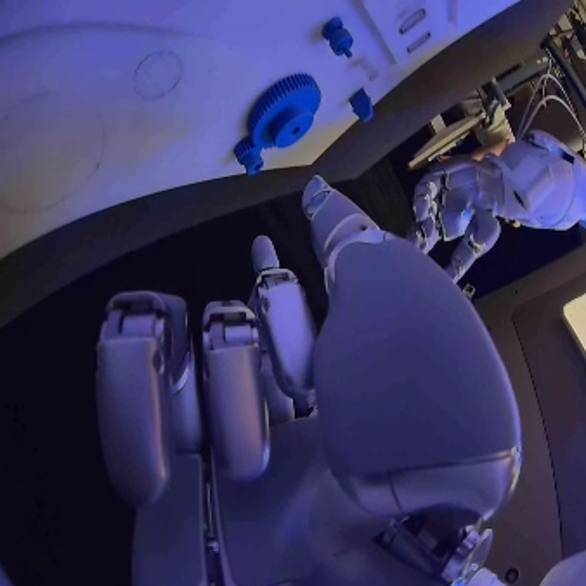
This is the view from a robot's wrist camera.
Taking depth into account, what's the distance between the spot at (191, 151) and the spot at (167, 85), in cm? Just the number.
5.9
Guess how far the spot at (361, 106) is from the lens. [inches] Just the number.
7.6
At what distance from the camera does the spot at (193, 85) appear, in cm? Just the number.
9.8
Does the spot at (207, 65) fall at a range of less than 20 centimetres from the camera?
yes
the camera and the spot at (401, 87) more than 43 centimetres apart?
no
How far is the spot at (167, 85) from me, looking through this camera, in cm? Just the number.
8.8
